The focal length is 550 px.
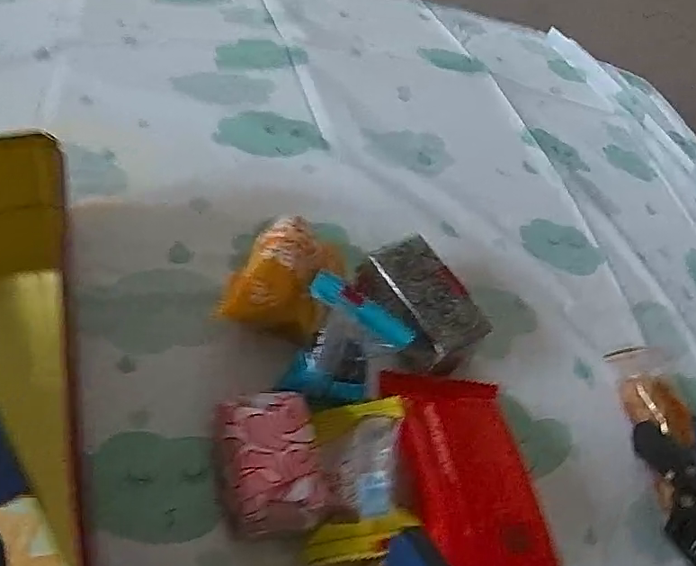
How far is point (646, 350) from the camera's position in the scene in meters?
0.315

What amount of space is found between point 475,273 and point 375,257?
0.079m

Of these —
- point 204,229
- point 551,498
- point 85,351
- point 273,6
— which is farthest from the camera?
point 273,6

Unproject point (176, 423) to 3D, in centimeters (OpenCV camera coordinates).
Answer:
(-6.5, 5.4, 20.0)

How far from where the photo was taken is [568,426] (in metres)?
0.259

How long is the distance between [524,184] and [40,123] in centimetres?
31.4

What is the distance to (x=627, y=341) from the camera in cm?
31.3

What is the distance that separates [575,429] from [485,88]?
0.303 m

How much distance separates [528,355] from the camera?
27.7 centimetres

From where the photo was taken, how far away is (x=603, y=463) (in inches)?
9.96

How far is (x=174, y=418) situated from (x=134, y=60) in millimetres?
266

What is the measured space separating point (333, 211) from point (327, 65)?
0.162 m

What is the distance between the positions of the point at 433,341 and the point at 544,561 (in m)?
0.098

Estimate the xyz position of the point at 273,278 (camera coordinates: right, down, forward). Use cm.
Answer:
(-2.9, -0.2, 21.5)

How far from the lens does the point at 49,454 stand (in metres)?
0.176

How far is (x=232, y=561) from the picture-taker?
0.175 metres

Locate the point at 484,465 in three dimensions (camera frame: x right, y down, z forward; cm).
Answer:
(5.5, 6.6, 20.0)

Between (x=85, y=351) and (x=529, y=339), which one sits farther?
(x=529, y=339)

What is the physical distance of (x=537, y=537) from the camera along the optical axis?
181 mm

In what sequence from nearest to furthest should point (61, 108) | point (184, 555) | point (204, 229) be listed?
point (184, 555) < point (204, 229) < point (61, 108)

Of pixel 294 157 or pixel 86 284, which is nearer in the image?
pixel 86 284

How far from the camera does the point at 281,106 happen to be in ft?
1.135

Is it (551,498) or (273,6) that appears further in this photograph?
(273,6)
